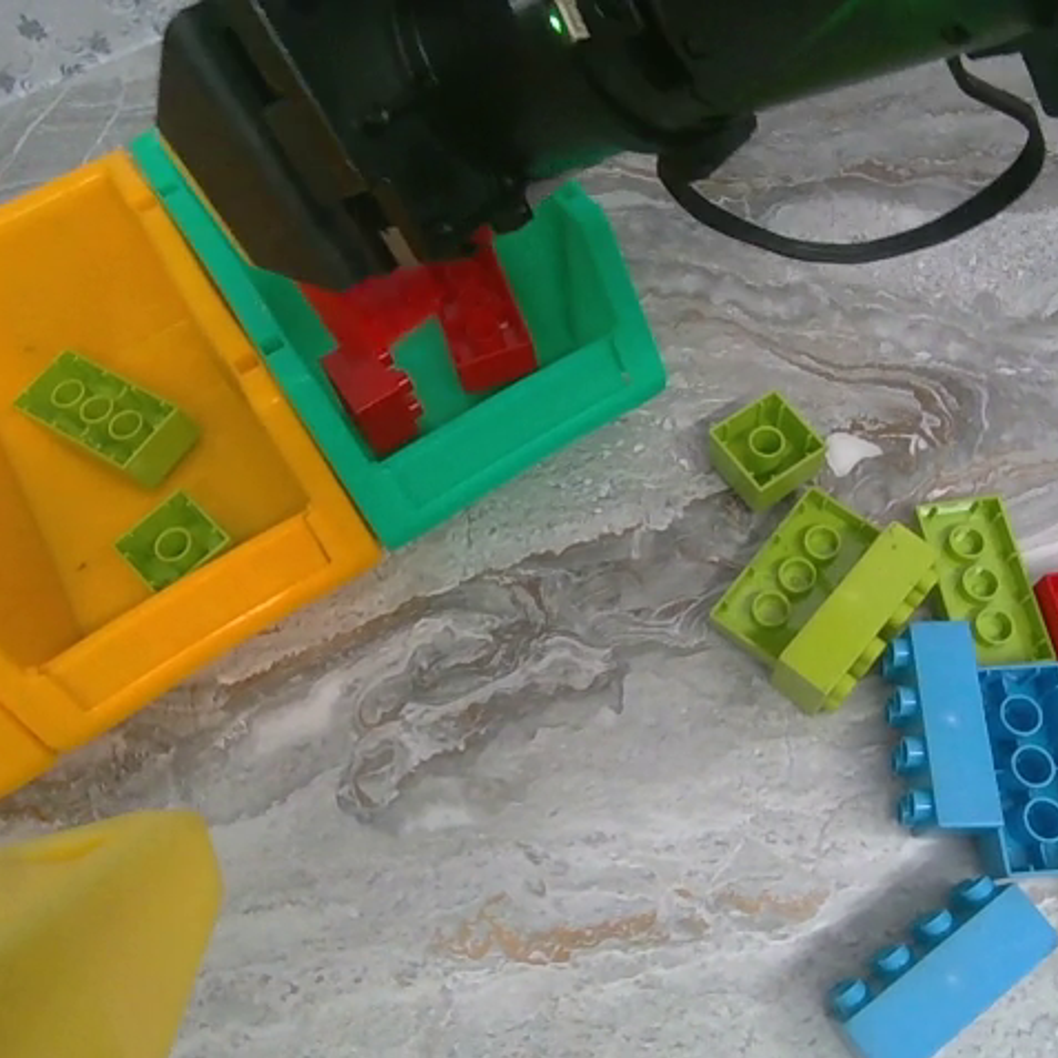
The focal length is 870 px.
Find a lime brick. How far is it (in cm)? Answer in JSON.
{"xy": [116, 420], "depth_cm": 33.5}
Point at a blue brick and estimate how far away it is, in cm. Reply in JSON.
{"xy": [968, 952], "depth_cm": 23.7}
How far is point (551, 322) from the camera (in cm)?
36.6
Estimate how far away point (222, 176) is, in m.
0.19
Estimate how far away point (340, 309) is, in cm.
33.0
